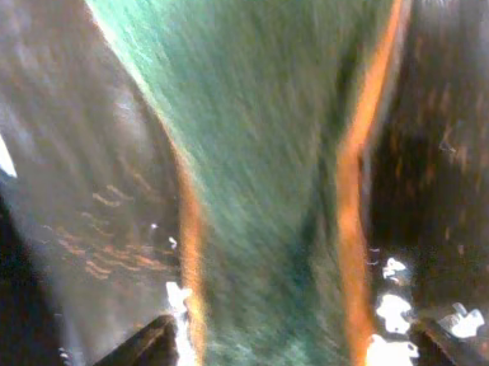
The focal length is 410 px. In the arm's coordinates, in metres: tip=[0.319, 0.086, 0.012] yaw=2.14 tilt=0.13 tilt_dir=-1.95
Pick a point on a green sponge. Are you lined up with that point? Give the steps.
Green sponge: at (269, 215)
Where the gripper would land: (296, 302)
Gap right in the picture ≈ -0.007 m
Gap up in the picture ≈ 0.025 m
Picture right, in the arm's axes = (cos(yaw), sin(yaw)) = (cos(2.14), sin(2.14)) = (-0.539, 0.842)
Picture up, in the arm's axes = (-sin(yaw), cos(yaw)) = (-0.842, -0.539)
Move = gap right × picture right + gap up × picture up = -0.007 × (-0.539, 0.842) + 0.025 × (-0.842, -0.539) = (-0.017, -0.019) m
New position = tip + move = (0.319, 0.086) + (-0.017, -0.019) = (0.302, 0.067) m
Length of the move = √((-0.017)² + (-0.019)²) = 0.025 m
Lined up (within 0.02 m)? 0.025 ≥ 0.02, so no
